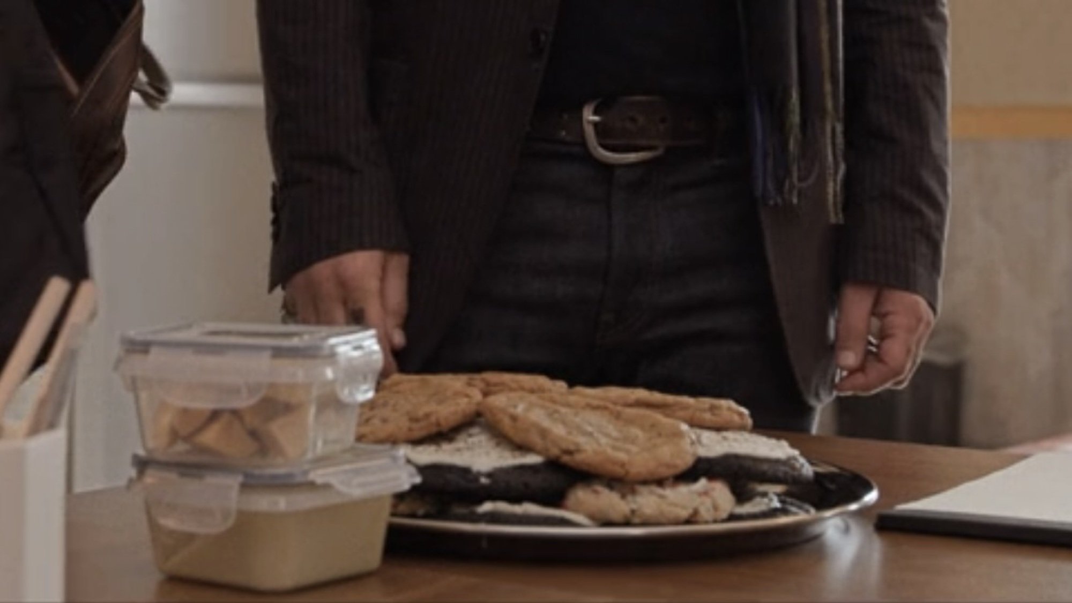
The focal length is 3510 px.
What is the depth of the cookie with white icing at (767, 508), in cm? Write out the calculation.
Opposite edges: (729, 516), (815, 509)
Real size ≈ 5.7 cm
Size in the image = √((815 − 729)² + (516 − 509)²) = 86 px
Depth = focal length × real size / size in the image = 3510 × 5.7 / 86 = 232.6 cm
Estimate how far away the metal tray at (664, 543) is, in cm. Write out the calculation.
Opposite edges: (389, 549), (880, 490)
Real size ≈ 31.6 cm
Size in the image = √((880 − 389)² + (549 − 490)²) = 495 px
Depth = focal length × real size / size in the image = 3510 × 31.6 / 495 = 224.1 cm
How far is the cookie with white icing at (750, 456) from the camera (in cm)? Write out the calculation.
Opposite edges: (691, 466), (815, 475)
Real size ≈ 8.2 cm
Size in the image = √((815 − 691)² + (475 − 466)²) = 124 px
Depth = focal length × real size / size in the image = 3510 × 8.2 / 124 = 232.1 cm
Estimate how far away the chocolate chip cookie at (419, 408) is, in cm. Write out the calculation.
Opposite edges: (360, 408), (478, 408)
Real size ≈ 7.8 cm
Size in the image = 478 − 360 = 118 px
Depth = focal length × real size / size in the image = 3510 × 7.8 / 118 = 232.0 cm
